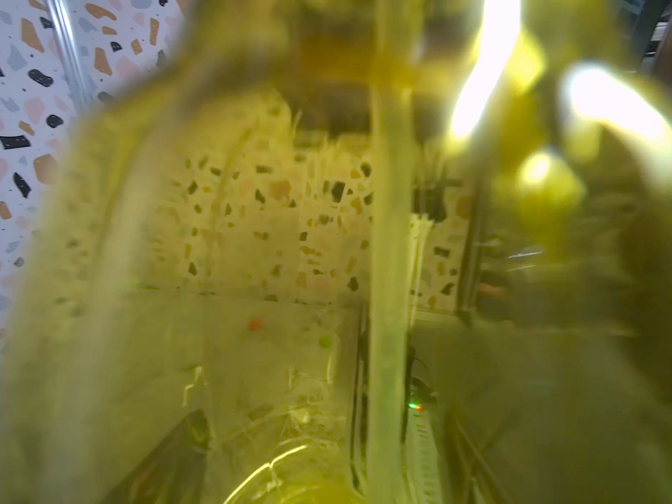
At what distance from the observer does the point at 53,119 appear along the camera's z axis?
649 millimetres

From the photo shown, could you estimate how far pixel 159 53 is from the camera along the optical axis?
0.675 meters

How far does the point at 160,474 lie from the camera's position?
0.065 m

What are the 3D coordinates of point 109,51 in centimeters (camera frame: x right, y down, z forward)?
(-53.8, -44.4, 67.5)

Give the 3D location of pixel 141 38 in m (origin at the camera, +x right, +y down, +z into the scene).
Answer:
(-0.454, -0.463, 0.665)

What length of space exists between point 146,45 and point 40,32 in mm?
204

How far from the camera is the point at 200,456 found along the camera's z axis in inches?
3.13

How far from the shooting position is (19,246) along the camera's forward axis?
1.964ft

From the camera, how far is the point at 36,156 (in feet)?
2.033

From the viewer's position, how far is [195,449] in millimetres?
79

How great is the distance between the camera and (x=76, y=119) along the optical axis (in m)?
0.702

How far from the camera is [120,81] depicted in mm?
695

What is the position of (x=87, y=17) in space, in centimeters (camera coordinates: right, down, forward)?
(-56.9, -50.3, 65.3)
